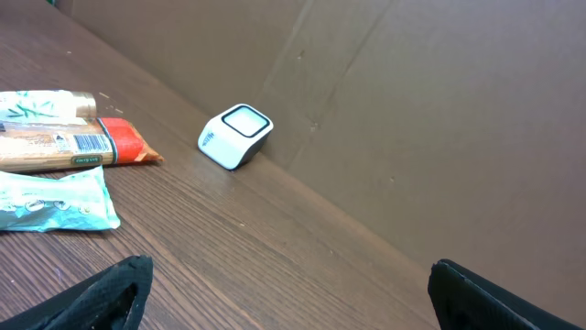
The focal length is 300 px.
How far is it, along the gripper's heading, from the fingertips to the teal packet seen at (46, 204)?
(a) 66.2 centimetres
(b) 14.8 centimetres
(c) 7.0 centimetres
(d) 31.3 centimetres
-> (b)
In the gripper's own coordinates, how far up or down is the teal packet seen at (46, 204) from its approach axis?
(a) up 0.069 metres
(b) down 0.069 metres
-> (b)
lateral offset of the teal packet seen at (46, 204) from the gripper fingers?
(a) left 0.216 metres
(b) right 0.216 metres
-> (a)
